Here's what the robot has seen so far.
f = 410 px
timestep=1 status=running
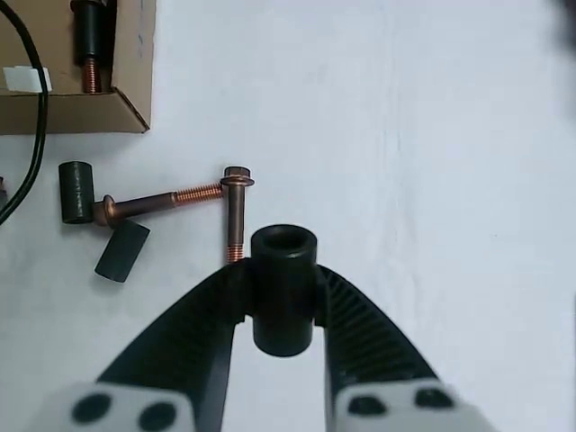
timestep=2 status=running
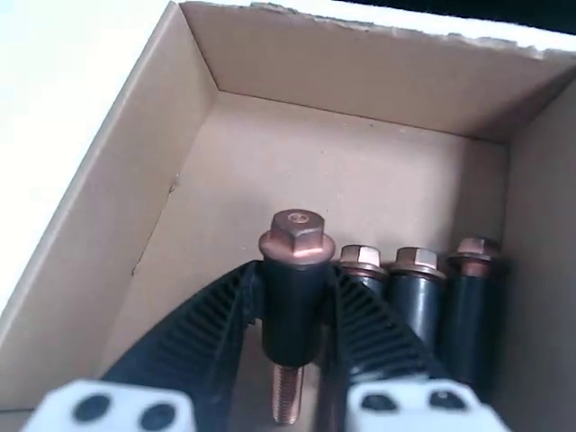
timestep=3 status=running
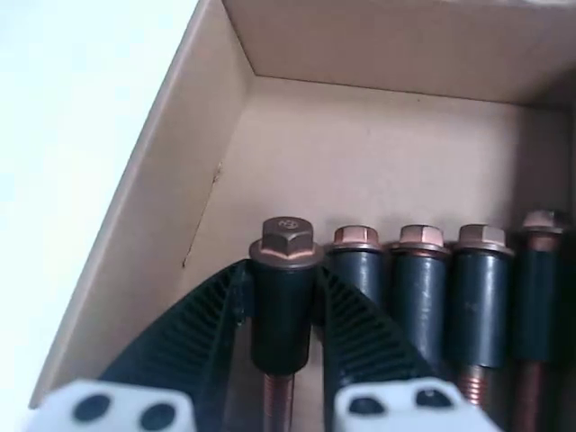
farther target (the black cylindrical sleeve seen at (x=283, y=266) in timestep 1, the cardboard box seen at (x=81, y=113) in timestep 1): the cardboard box
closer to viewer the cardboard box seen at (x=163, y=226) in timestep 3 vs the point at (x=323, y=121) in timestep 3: the cardboard box seen at (x=163, y=226) in timestep 3
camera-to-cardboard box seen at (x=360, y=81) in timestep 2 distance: 171 mm
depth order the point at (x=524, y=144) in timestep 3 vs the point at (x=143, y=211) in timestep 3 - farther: the point at (x=524, y=144) in timestep 3
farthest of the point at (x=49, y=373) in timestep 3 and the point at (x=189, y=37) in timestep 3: the point at (x=189, y=37) in timestep 3
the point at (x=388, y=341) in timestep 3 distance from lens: 95 mm
